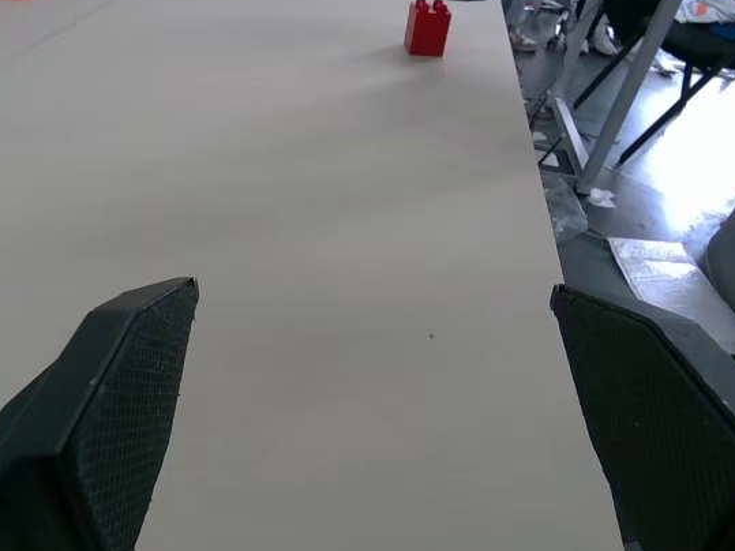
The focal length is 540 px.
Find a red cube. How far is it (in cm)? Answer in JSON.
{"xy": [427, 26], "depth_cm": 44.2}
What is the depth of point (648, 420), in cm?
7.1
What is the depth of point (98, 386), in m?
0.063
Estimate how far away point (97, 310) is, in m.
0.077
